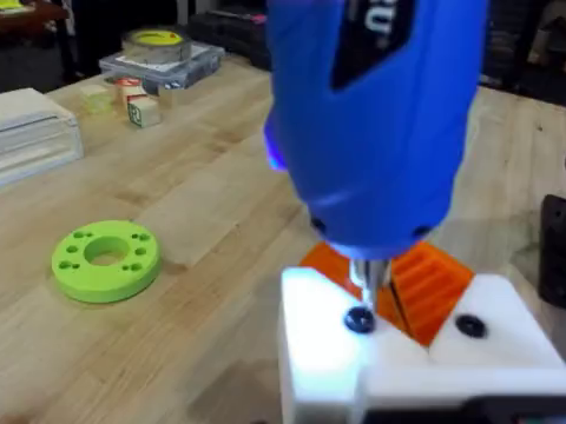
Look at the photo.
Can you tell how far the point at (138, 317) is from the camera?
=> Approx. 33.7 cm.
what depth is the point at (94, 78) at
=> Approx. 70.7 cm.
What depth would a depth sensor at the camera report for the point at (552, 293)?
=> Approx. 40.1 cm.
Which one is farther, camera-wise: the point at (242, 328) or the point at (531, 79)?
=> The point at (531, 79).
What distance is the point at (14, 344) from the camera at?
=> Approx. 30.5 cm.
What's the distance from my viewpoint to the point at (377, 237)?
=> Approx. 12.6 cm.
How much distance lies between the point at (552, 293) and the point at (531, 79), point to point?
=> Approx. 146.5 cm.
